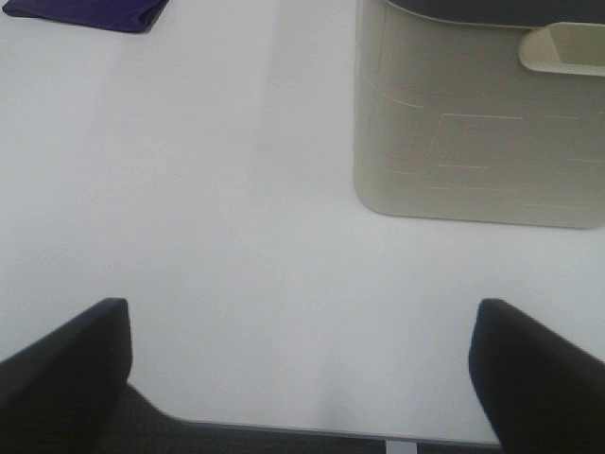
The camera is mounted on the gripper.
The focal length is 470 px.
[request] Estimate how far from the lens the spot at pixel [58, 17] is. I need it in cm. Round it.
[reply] 52
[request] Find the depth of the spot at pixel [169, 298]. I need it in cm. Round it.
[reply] 35
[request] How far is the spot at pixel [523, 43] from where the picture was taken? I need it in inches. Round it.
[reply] 9
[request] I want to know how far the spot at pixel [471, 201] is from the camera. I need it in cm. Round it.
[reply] 36
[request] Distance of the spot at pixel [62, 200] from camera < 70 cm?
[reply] yes
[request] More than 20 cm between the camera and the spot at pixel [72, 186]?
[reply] yes
